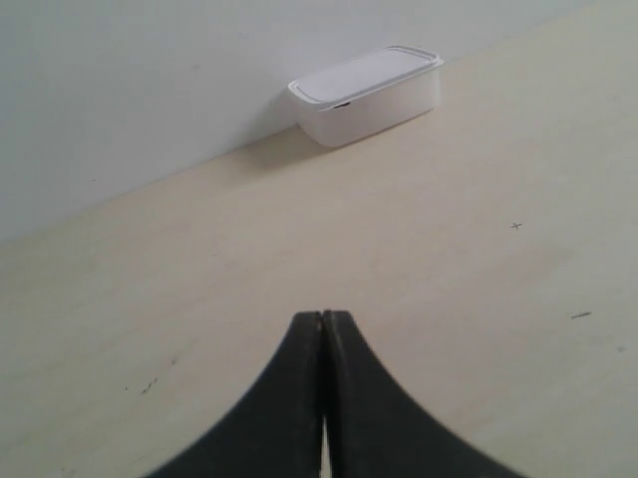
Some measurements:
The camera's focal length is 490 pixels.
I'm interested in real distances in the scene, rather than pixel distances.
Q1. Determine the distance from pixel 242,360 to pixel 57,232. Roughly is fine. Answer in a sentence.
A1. They're about 37 centimeters apart.

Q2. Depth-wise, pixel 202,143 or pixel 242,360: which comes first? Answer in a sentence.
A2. It looks like pixel 242,360 is nearer.

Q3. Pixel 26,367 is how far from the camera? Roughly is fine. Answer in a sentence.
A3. I'd estimate 41 centimeters.

